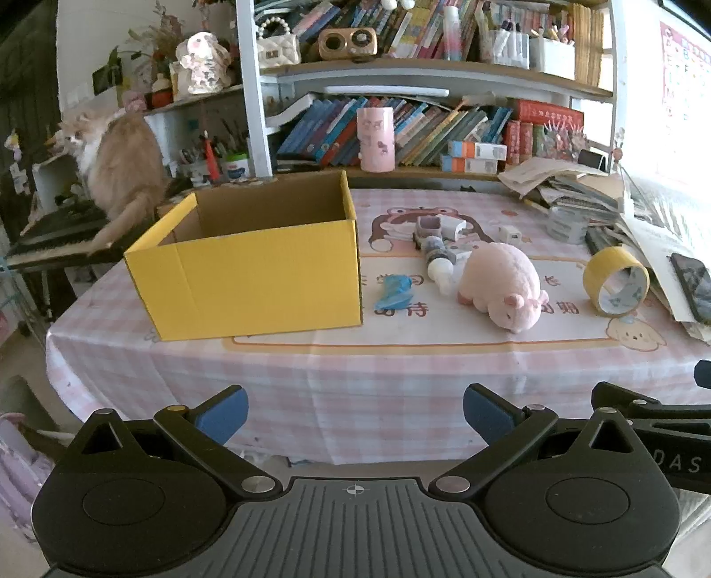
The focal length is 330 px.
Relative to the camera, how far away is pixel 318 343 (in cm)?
33.5

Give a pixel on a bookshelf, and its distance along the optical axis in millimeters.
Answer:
(422, 134), 776 millimeters

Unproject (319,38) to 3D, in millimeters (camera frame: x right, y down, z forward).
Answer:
(-90, -639, 597)

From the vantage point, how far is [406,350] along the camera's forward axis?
322 mm

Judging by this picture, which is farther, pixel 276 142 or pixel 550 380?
pixel 276 142

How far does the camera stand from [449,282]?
15.20 inches

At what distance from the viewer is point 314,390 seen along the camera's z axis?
32.1cm

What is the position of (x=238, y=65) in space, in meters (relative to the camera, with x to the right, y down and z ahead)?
(-0.328, -0.666, 0.694)

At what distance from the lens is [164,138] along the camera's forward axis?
2.893ft

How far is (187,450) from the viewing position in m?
0.069

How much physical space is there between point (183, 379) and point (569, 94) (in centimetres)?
110.8

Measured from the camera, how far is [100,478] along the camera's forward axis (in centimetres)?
4.9

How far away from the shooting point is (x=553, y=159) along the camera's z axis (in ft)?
2.225

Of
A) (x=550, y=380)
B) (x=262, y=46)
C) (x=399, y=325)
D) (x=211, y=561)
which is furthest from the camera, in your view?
(x=262, y=46)

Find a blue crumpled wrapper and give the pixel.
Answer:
(393, 294)

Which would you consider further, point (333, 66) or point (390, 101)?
point (390, 101)

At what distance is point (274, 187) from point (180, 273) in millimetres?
223

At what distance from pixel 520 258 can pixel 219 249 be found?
11.89 inches

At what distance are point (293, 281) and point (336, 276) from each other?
4.1 centimetres

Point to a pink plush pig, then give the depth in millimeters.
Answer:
(502, 287), 308 millimeters

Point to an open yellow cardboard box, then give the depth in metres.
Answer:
(249, 271), 0.302 metres

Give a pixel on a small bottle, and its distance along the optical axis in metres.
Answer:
(438, 262), 0.399 metres

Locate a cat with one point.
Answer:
(120, 165)
